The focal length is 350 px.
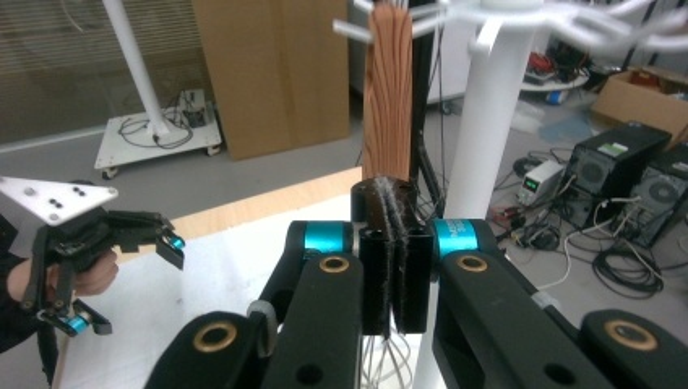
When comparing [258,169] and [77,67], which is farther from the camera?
[77,67]

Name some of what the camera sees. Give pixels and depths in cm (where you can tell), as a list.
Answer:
- whisk (388,98)
- cardboard box (276,73): 183.9 cm

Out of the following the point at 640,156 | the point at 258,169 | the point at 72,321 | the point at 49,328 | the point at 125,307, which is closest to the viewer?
the point at 72,321

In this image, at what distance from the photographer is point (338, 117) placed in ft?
7.00

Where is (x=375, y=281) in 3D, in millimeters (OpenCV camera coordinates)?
(7, 21, 83)

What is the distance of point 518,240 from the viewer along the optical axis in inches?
57.70

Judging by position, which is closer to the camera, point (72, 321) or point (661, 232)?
point (72, 321)

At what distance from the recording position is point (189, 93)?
2.29 meters

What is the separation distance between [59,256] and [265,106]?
1.67 m

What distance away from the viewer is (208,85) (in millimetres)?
2370

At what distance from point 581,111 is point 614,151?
4.331ft

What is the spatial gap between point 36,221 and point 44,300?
1.82m

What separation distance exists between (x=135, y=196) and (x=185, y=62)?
0.97m

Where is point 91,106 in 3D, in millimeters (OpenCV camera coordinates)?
(-1621, -562, 2245)

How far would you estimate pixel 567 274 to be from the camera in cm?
133.5

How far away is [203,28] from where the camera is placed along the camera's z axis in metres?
1.60

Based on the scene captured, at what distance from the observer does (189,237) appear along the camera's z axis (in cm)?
65.1

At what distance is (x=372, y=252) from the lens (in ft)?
0.27
